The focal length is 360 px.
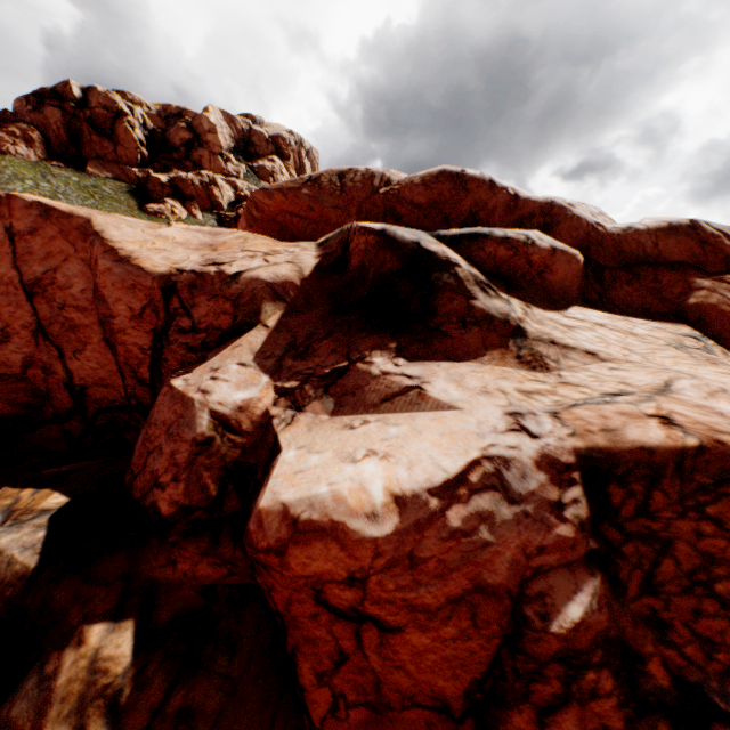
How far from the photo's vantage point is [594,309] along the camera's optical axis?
1680 centimetres

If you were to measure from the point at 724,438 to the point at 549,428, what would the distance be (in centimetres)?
314

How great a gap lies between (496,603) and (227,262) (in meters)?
15.1

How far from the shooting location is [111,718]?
286 inches

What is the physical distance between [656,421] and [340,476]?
715 centimetres

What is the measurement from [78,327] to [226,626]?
14091 millimetres

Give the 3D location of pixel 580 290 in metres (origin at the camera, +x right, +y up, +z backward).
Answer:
(10.35, 3.60, -17.58)

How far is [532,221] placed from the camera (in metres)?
19.1

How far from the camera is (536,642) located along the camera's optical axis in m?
6.33

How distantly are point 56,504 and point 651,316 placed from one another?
23391 millimetres

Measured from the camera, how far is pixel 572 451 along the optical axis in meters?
8.10

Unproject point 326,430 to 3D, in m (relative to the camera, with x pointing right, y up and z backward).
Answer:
(-1.10, -1.90, -10.55)

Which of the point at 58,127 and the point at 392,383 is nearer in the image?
the point at 392,383

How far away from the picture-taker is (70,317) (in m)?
16.1

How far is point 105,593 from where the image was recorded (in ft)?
28.5

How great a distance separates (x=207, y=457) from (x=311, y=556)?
480 cm

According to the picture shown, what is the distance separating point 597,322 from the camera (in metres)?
14.7

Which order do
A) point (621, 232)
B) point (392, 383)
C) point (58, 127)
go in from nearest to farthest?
1. point (392, 383)
2. point (621, 232)
3. point (58, 127)

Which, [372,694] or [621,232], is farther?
[621,232]

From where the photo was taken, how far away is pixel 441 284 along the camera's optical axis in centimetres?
1410

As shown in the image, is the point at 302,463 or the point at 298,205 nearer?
the point at 302,463

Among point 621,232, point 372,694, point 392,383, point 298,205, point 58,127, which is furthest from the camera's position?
point 58,127

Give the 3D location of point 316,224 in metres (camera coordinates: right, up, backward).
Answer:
(-2.99, 8.69, -22.52)
